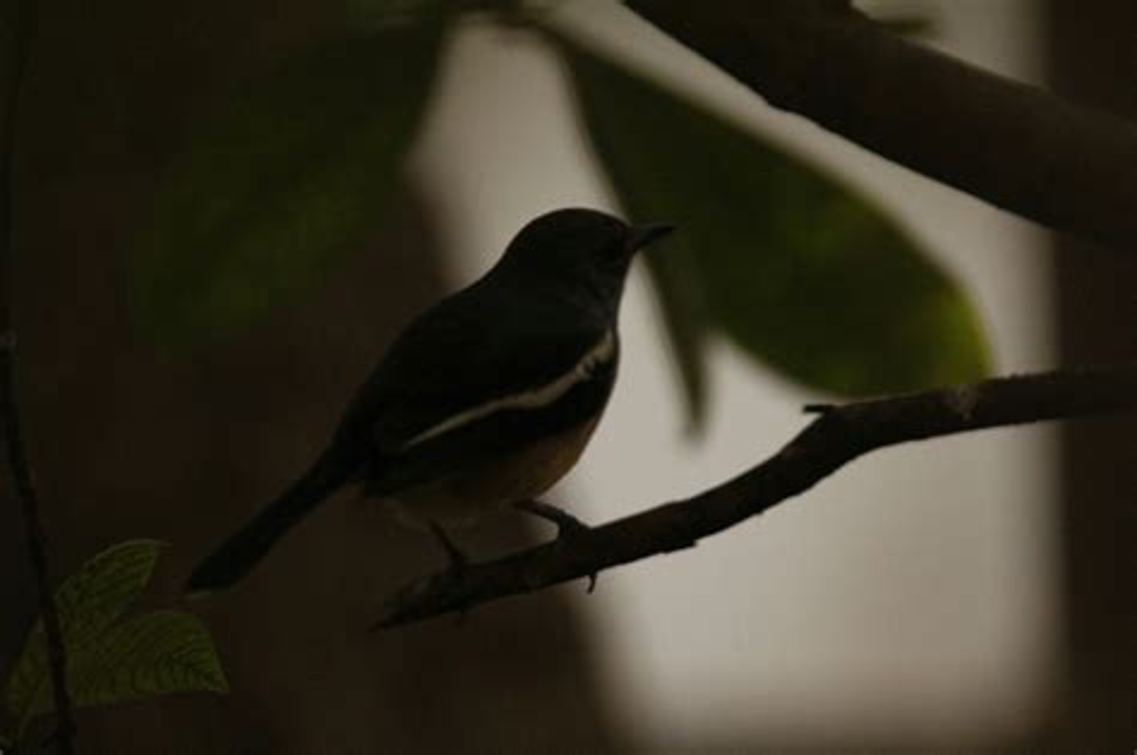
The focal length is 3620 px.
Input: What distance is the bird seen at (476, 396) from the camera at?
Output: around 120.3 centimetres
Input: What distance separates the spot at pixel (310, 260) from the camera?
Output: around 95.5 centimetres
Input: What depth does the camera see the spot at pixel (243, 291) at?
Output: around 96.0 centimetres
